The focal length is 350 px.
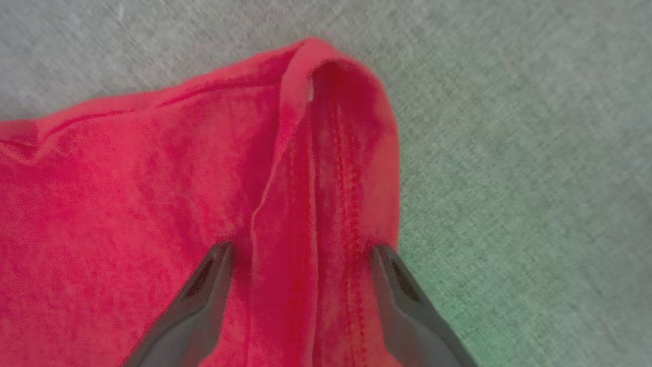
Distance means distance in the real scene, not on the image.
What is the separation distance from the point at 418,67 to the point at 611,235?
0.205ft

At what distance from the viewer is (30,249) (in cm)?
9.4

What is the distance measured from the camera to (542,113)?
8.8cm

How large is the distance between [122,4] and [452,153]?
9.4 cm

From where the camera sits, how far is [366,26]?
8.9cm

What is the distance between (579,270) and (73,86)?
142mm

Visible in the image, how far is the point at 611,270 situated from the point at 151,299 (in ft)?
0.406

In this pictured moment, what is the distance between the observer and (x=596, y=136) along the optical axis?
8.8 cm

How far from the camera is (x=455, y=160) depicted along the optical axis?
0.089 meters

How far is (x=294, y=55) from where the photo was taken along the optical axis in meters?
0.090

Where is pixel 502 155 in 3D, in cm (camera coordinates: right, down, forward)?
(4.2, -0.7, 8.9)

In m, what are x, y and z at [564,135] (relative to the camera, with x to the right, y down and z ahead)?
(0.056, -0.011, 0.088)

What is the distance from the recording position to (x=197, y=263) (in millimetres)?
95

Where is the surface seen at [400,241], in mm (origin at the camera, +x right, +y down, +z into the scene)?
(19, 15, 91)

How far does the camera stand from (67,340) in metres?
0.099

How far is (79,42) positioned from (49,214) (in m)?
0.049

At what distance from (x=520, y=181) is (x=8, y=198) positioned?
0.140 metres

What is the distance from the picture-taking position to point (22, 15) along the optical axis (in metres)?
0.095
